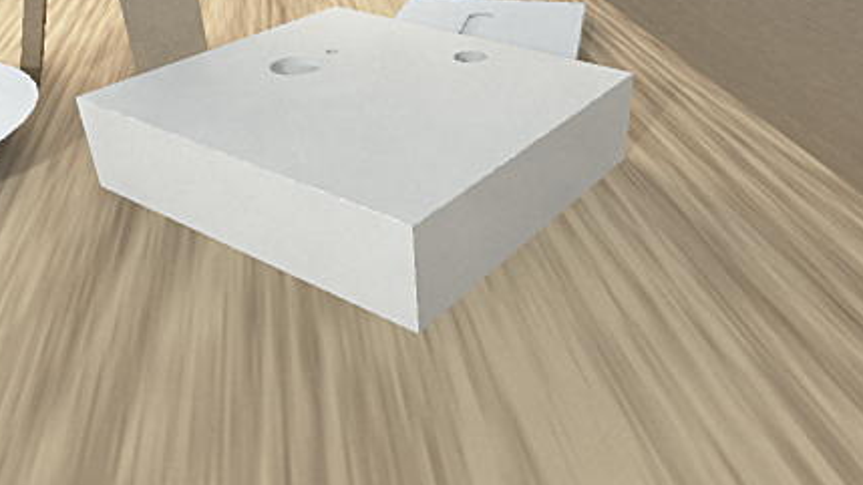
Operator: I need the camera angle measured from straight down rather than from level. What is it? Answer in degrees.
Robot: 57
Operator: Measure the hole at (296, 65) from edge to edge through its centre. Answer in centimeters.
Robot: 3
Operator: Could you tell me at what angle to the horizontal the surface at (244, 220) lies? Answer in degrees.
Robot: 90
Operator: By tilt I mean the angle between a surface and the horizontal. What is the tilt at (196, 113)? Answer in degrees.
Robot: 0
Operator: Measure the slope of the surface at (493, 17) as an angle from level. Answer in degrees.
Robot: 8
